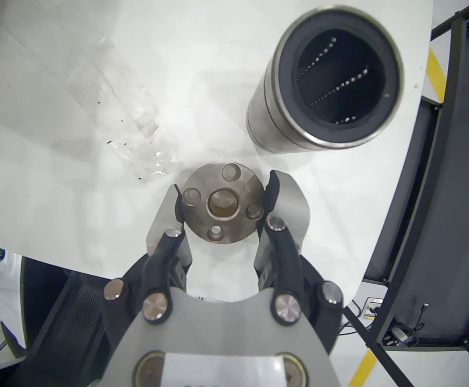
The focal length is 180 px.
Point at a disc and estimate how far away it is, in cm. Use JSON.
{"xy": [223, 204], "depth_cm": 11.1}
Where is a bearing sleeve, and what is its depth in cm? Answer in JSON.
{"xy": [326, 84], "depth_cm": 8.7}
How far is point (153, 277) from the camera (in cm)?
6.8
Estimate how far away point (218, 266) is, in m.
0.15
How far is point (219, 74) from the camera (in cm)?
12.3
